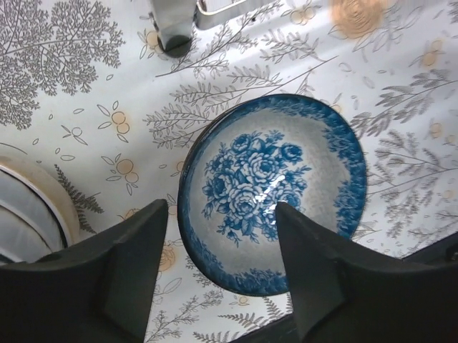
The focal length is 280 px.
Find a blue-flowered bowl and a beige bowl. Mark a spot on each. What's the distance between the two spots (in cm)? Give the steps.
Blue-flowered bowl: at (277, 148), depth: about 19.8 cm
Beige bowl: at (24, 171), depth: about 15.4 cm
Gap across the image: about 14.9 cm
Depth gap = 19.8 - 15.4 = 4.4 cm
Total distance = sqrt(gap across the image^2 + depth gap^2) = sqrt(14.9^2 + 4.4^2) = 15.5 cm
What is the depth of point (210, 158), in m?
0.178
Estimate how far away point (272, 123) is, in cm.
18.0
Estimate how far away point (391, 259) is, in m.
0.073
